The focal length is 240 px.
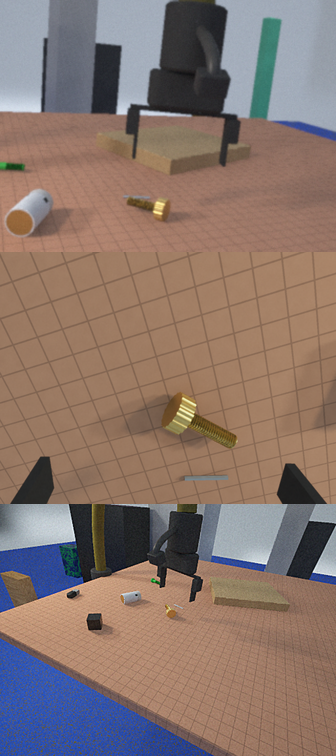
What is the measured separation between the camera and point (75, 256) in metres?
0.151

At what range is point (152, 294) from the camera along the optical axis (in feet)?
0.534

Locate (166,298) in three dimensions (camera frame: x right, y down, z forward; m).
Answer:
(-0.001, -0.054, 0.165)

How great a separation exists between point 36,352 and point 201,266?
12.9cm

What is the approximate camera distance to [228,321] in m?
0.174

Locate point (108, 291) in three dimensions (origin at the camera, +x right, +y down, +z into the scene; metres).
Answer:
(-0.040, -0.058, 0.160)

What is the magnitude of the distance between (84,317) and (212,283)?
0.295 feet

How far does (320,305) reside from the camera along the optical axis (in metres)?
0.176

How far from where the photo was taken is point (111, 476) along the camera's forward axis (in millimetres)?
209

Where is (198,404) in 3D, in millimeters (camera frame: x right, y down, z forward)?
(23, 21, 193)

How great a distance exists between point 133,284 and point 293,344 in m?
0.122

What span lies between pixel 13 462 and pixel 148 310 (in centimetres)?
17.1

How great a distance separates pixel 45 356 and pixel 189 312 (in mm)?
108

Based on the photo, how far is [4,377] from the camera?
0.172m

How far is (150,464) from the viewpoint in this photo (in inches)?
8.20

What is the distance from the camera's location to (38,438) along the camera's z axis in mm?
191

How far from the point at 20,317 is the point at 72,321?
0.036 m

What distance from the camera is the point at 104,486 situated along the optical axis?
8.37 inches
